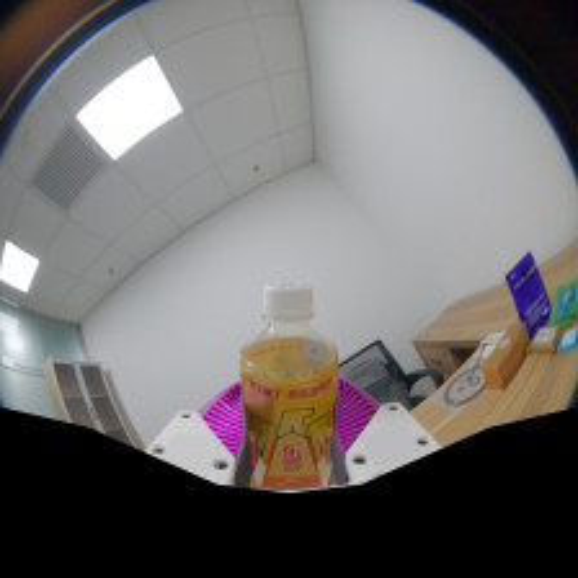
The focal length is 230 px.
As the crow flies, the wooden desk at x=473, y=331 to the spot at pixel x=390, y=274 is 1.10 m.
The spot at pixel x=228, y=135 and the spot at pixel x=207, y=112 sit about 0.29 m from each other.
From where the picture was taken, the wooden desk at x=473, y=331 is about 0.66 m away.
